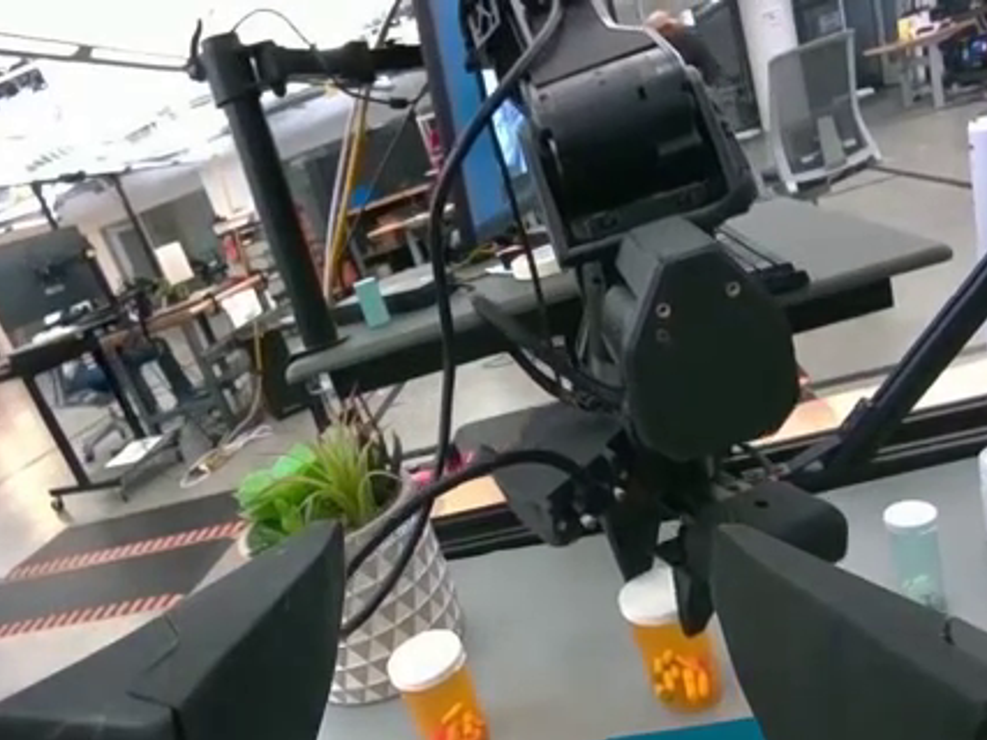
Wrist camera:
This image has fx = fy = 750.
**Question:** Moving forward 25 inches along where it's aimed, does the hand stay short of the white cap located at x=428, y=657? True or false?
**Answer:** false

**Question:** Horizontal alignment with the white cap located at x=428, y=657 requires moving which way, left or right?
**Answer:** left

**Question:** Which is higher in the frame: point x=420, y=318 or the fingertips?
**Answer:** point x=420, y=318

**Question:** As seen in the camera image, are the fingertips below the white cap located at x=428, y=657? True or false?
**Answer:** false

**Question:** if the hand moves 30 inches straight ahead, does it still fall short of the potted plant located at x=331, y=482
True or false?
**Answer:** false

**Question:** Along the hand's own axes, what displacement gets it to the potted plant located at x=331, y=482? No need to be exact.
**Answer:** left 4 inches, then down 6 inches, then forward 14 inches

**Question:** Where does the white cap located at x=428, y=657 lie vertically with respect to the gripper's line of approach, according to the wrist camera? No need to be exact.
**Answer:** down 9 inches

